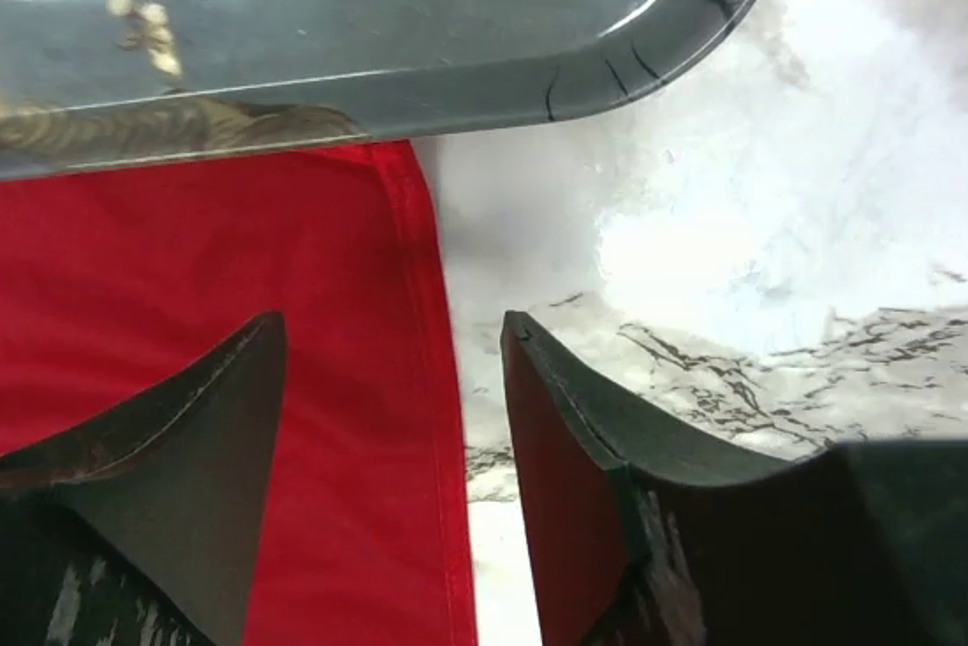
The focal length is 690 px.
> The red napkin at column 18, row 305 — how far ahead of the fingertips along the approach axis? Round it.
Roughly 3cm.
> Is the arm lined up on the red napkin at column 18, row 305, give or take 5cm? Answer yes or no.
no
